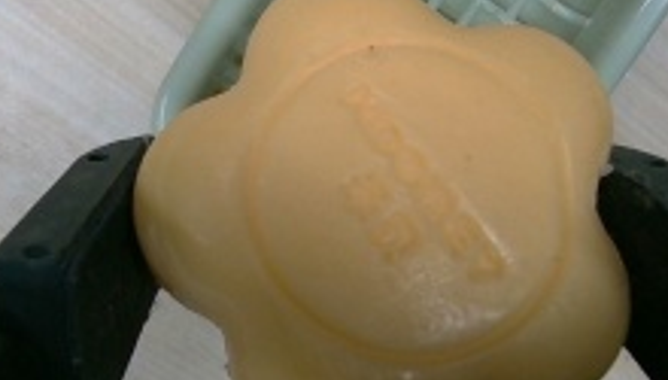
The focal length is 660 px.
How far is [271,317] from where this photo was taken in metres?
0.075

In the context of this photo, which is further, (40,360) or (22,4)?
(22,4)

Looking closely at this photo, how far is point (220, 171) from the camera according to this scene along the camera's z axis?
0.076 meters

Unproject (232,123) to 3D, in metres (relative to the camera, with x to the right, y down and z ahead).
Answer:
(-0.012, -0.008, 0.078)

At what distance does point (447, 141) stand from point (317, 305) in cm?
2.3

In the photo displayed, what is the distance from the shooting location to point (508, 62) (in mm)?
80

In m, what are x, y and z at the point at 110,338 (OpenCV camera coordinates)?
(-0.027, 0.018, 0.079)

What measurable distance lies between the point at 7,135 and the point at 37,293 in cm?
12.1

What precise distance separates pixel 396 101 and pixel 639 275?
3.9 centimetres

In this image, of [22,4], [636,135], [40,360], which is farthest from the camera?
[636,135]

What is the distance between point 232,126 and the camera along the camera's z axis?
3.05 inches

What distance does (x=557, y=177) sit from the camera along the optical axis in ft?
0.252

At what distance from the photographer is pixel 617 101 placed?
191 millimetres

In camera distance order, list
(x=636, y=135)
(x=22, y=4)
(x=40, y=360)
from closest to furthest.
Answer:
(x=40, y=360)
(x=22, y=4)
(x=636, y=135)

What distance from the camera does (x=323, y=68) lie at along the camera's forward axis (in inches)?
2.94

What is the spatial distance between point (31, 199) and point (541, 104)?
0.473ft

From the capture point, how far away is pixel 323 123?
0.240 ft

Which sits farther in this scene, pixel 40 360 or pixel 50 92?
pixel 50 92

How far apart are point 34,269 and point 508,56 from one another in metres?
0.059

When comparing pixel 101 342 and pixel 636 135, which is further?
pixel 636 135

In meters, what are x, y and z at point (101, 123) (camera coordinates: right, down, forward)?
(-0.062, -0.018, 0.174)

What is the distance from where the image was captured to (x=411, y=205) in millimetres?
72

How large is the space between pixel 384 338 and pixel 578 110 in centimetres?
3.7
